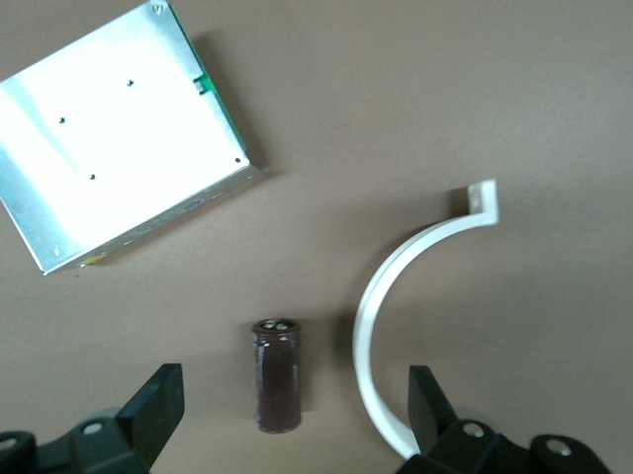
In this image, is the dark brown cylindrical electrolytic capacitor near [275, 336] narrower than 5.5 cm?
yes

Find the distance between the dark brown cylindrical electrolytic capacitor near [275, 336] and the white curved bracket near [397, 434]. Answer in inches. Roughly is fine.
They're about 4 in apart.

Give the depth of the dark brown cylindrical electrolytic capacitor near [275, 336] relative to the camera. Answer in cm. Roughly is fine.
About 22 cm.

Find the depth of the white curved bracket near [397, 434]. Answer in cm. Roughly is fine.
I'd estimate 23 cm.

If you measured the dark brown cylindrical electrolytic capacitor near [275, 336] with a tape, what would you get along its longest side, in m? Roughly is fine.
I'd guess 0.07 m.

